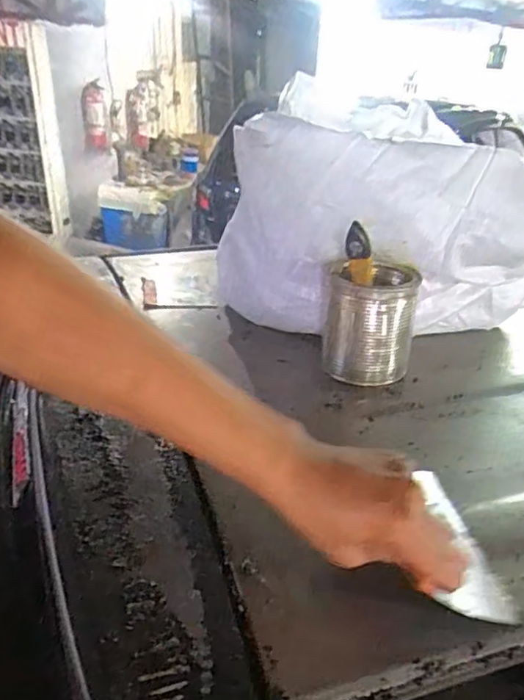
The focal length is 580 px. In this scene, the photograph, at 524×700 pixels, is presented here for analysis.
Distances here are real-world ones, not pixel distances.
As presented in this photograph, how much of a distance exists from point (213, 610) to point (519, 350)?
50.25 inches

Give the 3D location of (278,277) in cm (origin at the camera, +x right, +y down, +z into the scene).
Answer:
(2.0, -8.2, 70.2)

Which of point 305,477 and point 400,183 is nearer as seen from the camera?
point 305,477

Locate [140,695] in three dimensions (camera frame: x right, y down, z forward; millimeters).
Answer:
(-72, 204, 326)

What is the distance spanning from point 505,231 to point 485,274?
0.07m

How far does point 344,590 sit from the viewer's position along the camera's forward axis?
39.5cm

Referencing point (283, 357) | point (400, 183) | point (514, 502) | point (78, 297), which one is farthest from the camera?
point (283, 357)

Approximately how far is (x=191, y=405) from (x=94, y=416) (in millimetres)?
256

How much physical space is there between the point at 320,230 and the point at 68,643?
0.48 m

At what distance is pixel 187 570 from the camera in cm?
40.8

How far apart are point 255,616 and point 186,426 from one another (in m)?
0.14

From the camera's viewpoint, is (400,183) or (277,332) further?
(277,332)

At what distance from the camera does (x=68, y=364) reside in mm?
341

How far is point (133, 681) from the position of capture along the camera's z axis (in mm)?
332

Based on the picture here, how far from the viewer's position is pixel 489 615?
0.37m

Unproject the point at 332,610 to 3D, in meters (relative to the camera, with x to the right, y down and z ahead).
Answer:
(0.049, 0.179, 0.381)

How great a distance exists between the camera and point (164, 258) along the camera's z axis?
1.14 m

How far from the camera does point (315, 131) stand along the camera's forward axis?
63.3cm

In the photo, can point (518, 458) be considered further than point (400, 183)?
No

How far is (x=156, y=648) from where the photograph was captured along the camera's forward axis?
1.151 feet

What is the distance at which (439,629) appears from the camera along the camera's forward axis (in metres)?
0.36

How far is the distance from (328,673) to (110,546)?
0.600 ft

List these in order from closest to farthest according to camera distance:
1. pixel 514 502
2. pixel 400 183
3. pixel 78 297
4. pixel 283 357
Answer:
1. pixel 78 297
2. pixel 514 502
3. pixel 400 183
4. pixel 283 357
